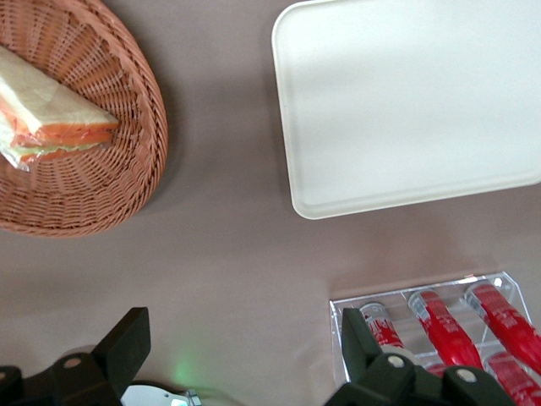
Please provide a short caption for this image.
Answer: A robotic gripper is positioned above a surface holding food, drinks and an empty tray.
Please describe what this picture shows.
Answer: A view from above shows a sandwich in a woven basket, an empty white tray and a clear container of red bottles on a greyish surface, with black gripper fingers at the bottom edge.
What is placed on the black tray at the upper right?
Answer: The tray is white and empty.
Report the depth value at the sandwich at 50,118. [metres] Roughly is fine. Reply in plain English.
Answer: It's 0.28m away.
